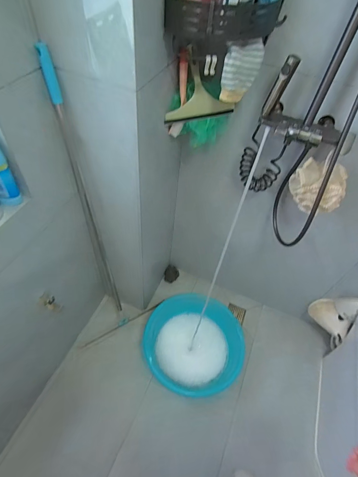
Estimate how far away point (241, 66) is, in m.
0.688
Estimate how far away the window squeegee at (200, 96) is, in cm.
80.5
